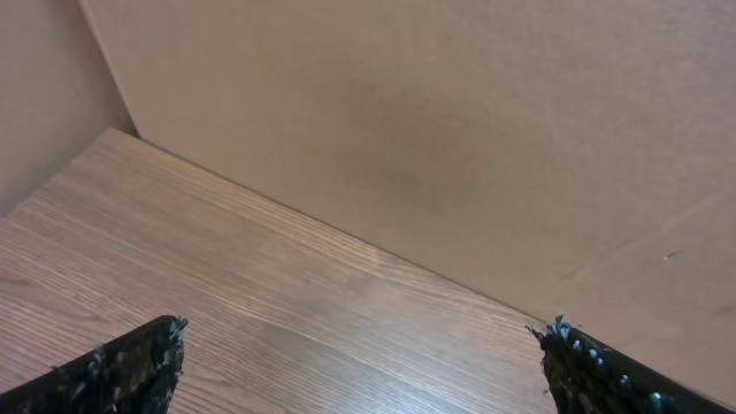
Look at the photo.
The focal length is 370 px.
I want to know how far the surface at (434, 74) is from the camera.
Approx. 33.0 centimetres.

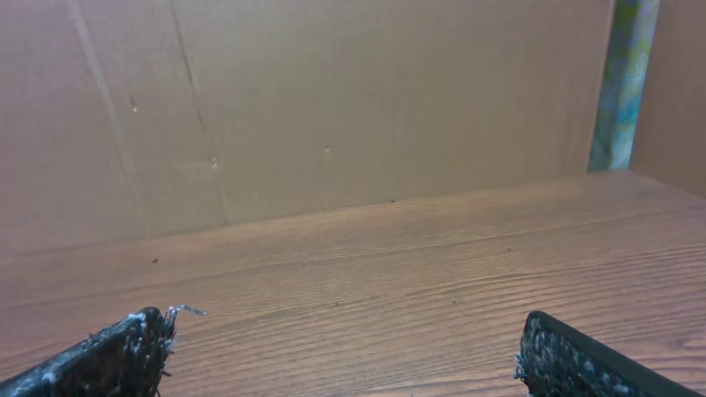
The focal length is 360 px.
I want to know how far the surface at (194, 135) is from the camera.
Approx. 58.6 centimetres.

